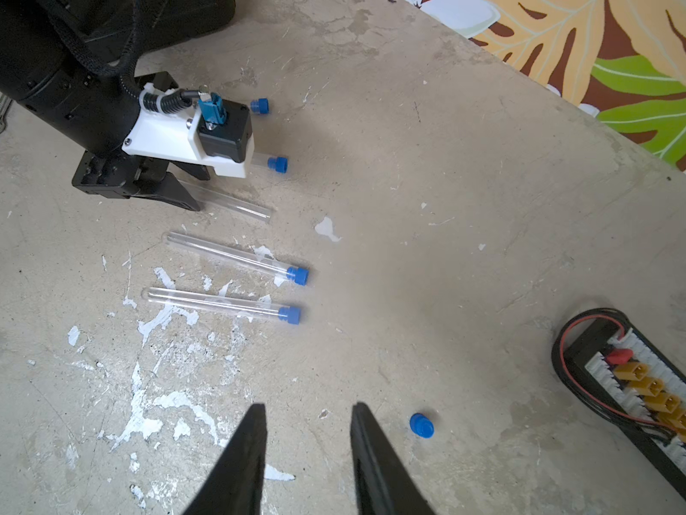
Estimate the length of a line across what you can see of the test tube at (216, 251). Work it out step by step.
Real size ≈ 16.4 cm
Edge pixels: (163, 235), (306, 278)
Size in pixels = sqrt((306 - 163)^2 + (278 - 235)^2) = 149 px
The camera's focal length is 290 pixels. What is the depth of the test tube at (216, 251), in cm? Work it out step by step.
Distance = focal length * real size / size in pixels = 290 * 16.4 / 149 = 31.9 cm
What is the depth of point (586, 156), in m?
0.334
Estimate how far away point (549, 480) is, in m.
0.242
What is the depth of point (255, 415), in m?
0.087
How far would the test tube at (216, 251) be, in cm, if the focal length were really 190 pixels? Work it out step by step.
Distance = focal length * real size / size in pixels = 190 * 16.4 / 149 = 20.9 cm
